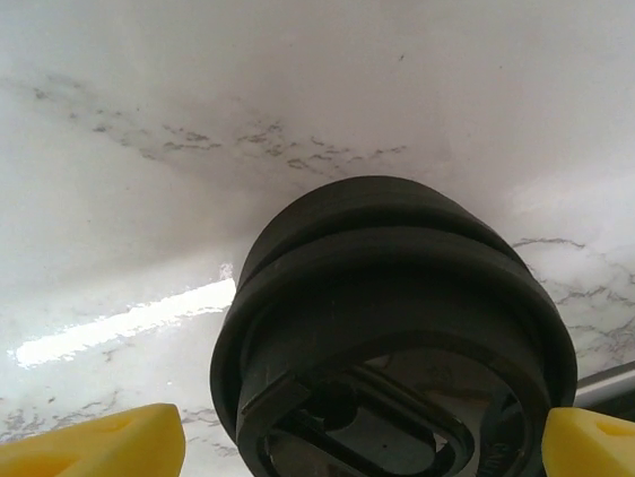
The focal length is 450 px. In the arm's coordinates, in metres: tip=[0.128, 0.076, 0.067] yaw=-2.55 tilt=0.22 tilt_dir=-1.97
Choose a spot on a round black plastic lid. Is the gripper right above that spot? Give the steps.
Round black plastic lid: at (396, 356)
Where the gripper would land: (363, 426)
Error right in the image ~ 0.006 m
Error up in the image ~ 0.019 m
Image right, in the arm's axes = (cos(yaw), sin(yaw)) = (cos(-2.55), sin(-2.55)) = (-0.830, -0.558)
Image up, in the arm's axes = (-sin(yaw), cos(yaw)) = (0.558, -0.830)
Move = error right * image right + error up * image up = 0.006 * (-0.830, -0.558) + 0.019 * (0.558, -0.830) = (0.006, -0.019) m
Goal = tip + move = (0.128, 0.076) + (0.006, -0.019) = (0.134, 0.057) m
Length of the move = sqrt(0.006**2 + (-0.019)**2) = 0.01992 m
Lined up (within 0.02 m)? 0.01992 < 0.02, so yes
